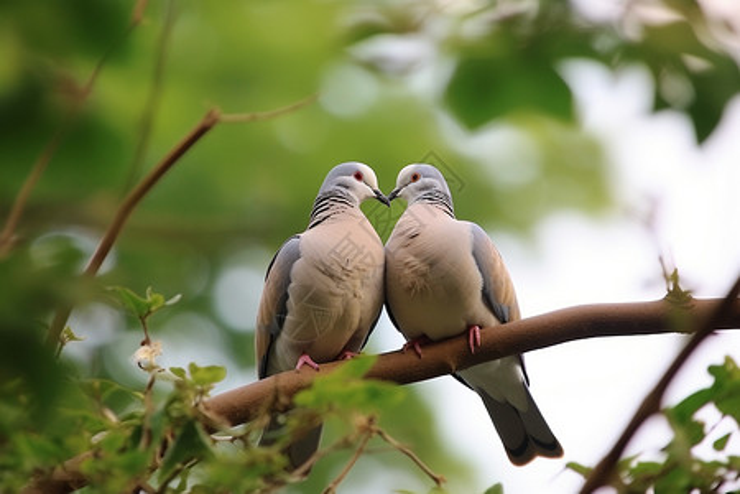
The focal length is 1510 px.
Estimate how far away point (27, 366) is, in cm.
71.9
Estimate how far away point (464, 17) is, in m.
0.880
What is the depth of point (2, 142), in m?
0.733
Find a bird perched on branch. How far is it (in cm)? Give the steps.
Pixel: (321, 288)
Endpoints: (291, 463), (360, 163)
Size in pixels = √((360 − 291)² + (463 − 163)²) = 308 px
Actual size ≈ 28.0 cm
Distance from the camera = focal length × actual size ÷ size in pixels = 1510 × 28.0 ÷ 308 = 137.3 cm
